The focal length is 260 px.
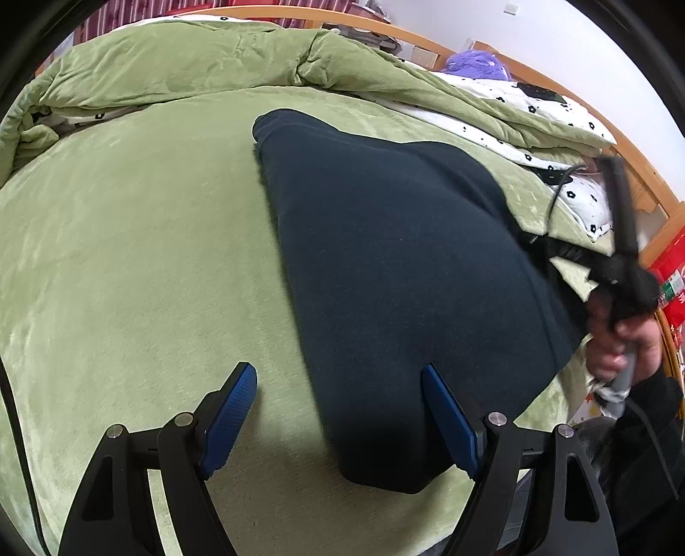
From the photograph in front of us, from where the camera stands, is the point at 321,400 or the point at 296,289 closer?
the point at 321,400

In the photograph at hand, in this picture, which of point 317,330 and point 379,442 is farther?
point 317,330

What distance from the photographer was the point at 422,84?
434 mm

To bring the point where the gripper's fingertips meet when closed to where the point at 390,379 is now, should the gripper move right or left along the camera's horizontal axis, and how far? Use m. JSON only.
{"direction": "right", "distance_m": 0.024}

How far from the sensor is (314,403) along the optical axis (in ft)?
0.464

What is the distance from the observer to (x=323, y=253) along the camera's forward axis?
0.469 ft

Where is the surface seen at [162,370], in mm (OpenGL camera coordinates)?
(-106, -44, -129)

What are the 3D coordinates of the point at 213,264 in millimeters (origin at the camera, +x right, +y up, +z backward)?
(-90, 24, -176)

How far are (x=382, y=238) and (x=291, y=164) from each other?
0.318 feet

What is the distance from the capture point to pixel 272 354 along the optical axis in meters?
0.151

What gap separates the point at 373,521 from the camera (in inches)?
4.24

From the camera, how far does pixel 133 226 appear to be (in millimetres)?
178

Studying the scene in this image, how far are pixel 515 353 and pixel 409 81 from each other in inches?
23.52

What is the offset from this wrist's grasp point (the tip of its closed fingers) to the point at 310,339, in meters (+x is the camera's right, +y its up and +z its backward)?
(-0.015, 0.012, -0.007)

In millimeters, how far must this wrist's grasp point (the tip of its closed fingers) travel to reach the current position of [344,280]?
44

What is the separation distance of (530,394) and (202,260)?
249 millimetres

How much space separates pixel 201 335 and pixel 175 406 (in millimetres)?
48

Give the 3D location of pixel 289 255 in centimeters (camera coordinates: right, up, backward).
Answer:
(-3.0, 2.6, -15.7)

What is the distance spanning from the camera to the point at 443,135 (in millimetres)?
449

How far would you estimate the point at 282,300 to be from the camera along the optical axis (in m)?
0.172

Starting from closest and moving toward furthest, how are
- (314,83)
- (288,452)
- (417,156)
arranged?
(288,452), (417,156), (314,83)

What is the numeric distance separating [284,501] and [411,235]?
0.550 ft

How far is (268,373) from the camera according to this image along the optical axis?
0.475 ft

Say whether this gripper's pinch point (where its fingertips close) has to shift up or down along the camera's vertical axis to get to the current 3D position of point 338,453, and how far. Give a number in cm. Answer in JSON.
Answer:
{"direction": "down", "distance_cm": 4.4}

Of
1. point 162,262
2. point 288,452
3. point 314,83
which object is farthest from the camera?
point 314,83

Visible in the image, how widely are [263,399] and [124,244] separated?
6.94 inches
